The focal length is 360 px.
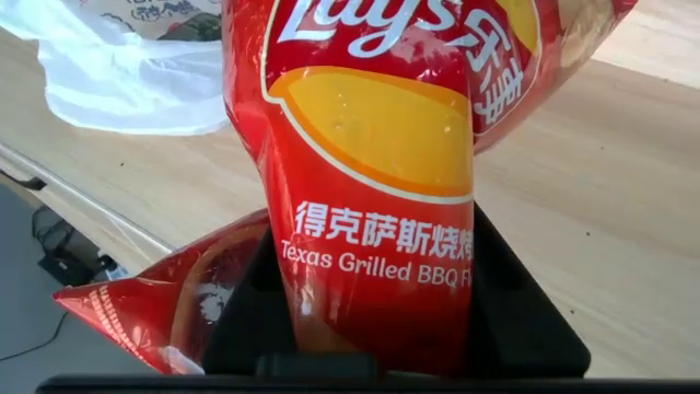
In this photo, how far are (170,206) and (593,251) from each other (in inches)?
15.71

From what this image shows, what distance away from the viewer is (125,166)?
368 millimetres

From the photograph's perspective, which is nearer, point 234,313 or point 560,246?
point 234,313

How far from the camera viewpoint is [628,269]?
319mm

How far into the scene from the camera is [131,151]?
0.380 metres

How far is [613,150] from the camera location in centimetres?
40.2

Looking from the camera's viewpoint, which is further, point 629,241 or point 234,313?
point 629,241

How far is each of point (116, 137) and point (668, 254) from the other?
567 mm

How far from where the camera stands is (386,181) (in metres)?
0.068

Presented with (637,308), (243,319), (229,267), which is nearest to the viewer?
(243,319)

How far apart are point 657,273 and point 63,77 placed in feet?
2.005

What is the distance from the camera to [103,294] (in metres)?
0.091

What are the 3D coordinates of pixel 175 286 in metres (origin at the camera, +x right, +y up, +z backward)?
(-0.046, -0.023, -0.093)

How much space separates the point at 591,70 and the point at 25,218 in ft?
6.136

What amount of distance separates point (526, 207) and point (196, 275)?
0.335 meters

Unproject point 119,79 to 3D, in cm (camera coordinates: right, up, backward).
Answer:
(-23.0, 11.8, -35.5)

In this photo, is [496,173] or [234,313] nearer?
[234,313]

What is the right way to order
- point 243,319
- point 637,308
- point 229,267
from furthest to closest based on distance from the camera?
1. point 637,308
2. point 229,267
3. point 243,319

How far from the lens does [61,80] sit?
376mm

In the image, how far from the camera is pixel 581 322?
291 millimetres

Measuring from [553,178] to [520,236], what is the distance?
0.296 feet

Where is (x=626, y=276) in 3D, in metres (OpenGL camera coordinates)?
(0.245, -0.070, -0.315)

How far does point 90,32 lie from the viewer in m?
0.311
